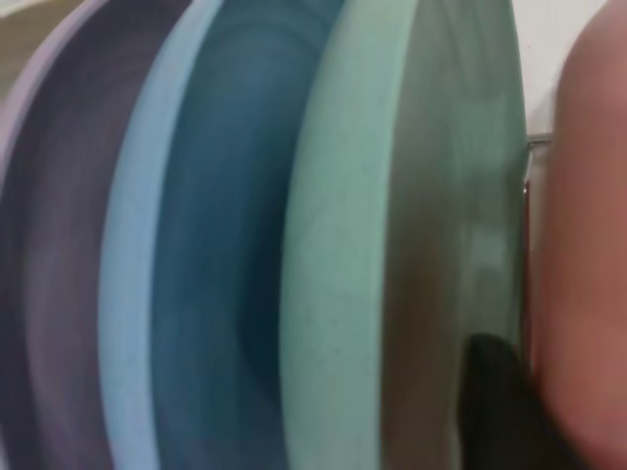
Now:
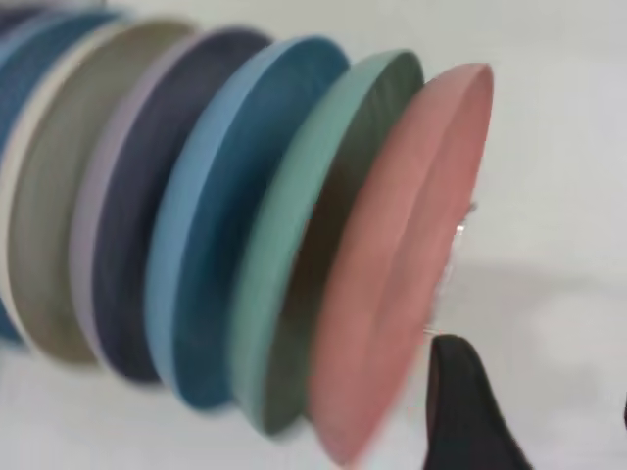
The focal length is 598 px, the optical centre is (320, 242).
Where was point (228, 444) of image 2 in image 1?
out of view
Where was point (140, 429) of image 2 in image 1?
out of view
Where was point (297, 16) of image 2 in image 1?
out of view
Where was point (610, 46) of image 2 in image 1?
out of view
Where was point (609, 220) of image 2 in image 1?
out of view
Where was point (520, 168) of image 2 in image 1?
out of view
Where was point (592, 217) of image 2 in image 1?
out of view
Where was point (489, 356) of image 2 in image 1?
out of view
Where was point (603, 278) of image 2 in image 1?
out of view
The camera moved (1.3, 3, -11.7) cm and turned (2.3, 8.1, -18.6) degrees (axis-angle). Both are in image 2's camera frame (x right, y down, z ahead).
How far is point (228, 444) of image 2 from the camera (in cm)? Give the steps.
In image 1: out of view, so can't triangulate
Estimated depth ≈ 43.8 cm
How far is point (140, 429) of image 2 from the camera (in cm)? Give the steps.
In image 1: out of view, so can't triangulate
Estimated depth ≈ 45.5 cm
